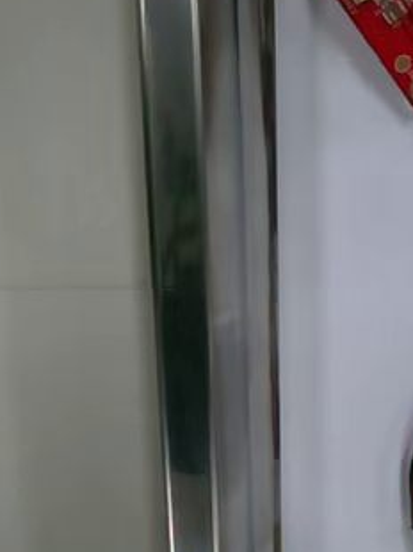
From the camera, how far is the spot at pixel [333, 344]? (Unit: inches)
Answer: 6.4
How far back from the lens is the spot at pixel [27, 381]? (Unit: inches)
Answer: 6.9
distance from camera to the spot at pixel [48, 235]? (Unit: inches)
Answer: 6.6
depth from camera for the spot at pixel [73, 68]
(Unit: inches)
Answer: 6.3
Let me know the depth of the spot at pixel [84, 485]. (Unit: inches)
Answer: 7.1
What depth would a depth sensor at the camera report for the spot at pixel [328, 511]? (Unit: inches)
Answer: 6.7
